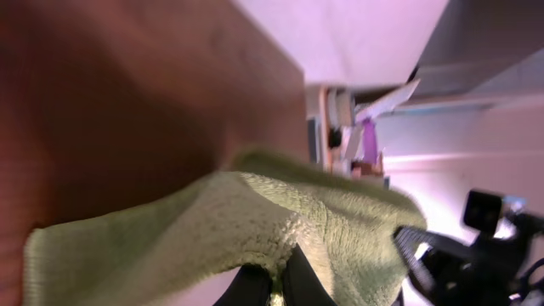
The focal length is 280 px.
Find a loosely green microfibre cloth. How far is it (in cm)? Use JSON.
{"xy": [121, 258], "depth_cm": 19.3}
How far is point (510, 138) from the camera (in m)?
2.638
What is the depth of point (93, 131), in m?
0.203
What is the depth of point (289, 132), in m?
0.700
